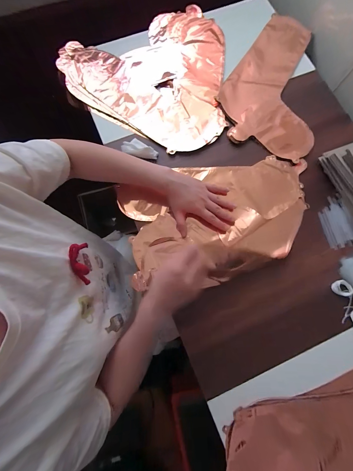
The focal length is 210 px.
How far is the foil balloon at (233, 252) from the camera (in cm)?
44.2
